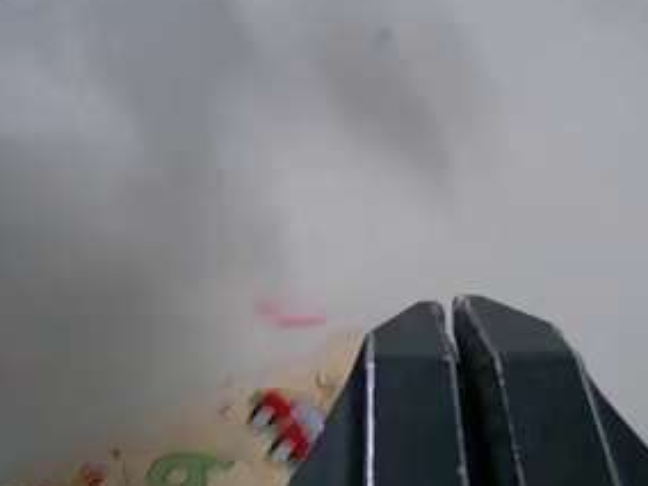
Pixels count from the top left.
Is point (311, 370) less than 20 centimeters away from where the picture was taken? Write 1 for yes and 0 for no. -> 0
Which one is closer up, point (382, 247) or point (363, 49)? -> Point (382, 247)
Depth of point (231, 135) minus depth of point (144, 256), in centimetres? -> 5.2 centimeters
